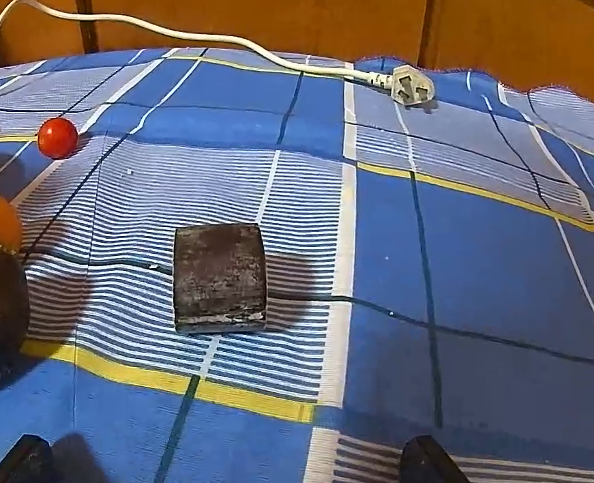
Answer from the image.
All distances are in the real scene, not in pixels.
- distance between the spot at column 258, row 238 and the spot at column 341, row 430: 6.1 cm.
- nearest to cam (the spot at column 185, row 354|the spot at column 288, row 142): The spot at column 185, row 354.
- camera range gap the spot at column 445, row 296 over the spot at column 341, row 430: 5.0 cm.
- farther object (the spot at column 258, row 238 | the spot at column 581, row 348): The spot at column 581, row 348.
- the spot at column 309, row 178 distance from viewpoint: 21.5 cm.
